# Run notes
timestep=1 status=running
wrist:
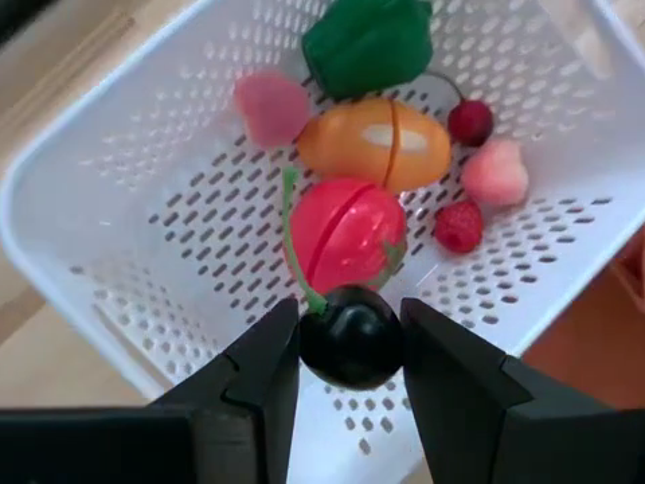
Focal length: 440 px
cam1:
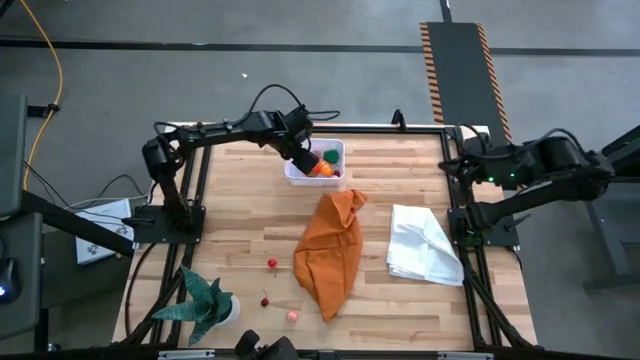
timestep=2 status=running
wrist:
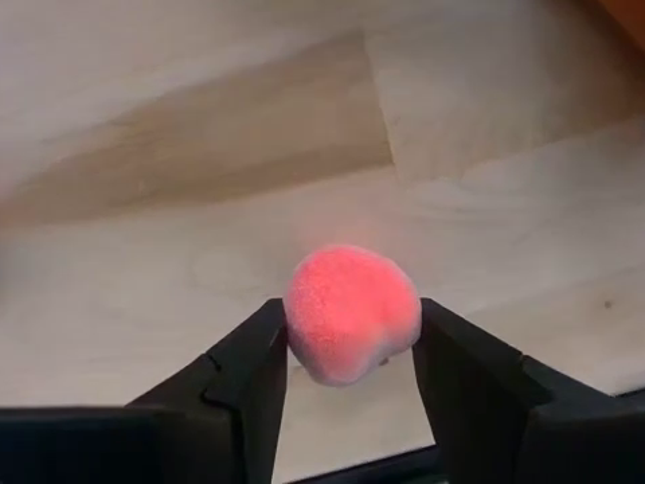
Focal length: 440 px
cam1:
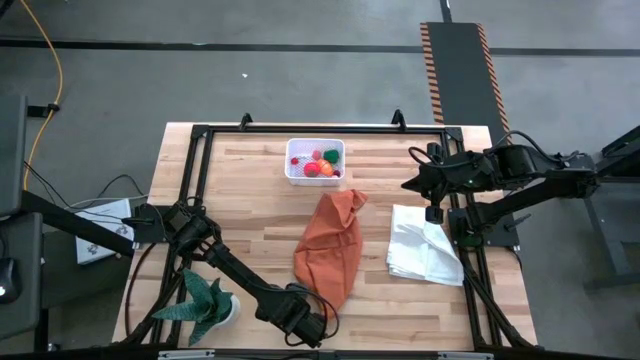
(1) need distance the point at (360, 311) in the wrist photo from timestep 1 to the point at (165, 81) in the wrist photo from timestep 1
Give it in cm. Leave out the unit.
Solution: 10.0
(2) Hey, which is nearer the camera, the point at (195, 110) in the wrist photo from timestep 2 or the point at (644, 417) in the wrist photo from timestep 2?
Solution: point at (644, 417) in the wrist photo from timestep 2
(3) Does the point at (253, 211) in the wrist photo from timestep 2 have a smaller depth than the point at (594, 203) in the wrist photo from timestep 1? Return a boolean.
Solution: True
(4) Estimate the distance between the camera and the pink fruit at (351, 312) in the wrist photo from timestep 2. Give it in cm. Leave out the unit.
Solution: 9.4
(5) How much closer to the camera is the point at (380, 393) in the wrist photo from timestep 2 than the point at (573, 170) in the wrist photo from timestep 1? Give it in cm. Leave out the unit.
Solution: 4.8
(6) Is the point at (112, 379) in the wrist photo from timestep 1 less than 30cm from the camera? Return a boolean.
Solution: True
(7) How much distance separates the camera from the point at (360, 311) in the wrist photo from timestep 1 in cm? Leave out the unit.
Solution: 10.0
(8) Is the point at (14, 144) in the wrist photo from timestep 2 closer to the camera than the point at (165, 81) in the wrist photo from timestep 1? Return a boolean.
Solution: True
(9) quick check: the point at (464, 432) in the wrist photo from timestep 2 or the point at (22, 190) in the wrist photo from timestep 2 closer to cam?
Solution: point at (464, 432) in the wrist photo from timestep 2
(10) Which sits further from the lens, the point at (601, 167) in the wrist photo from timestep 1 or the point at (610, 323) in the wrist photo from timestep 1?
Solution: point at (610, 323) in the wrist photo from timestep 1
